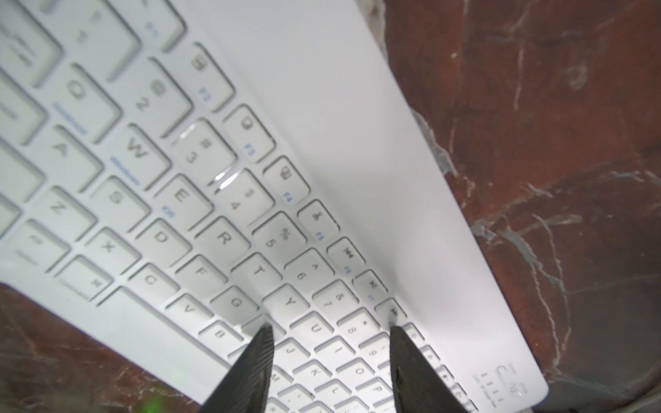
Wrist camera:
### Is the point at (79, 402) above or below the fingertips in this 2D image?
Below.

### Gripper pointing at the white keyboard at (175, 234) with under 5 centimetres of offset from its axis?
No.

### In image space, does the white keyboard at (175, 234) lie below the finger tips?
No.

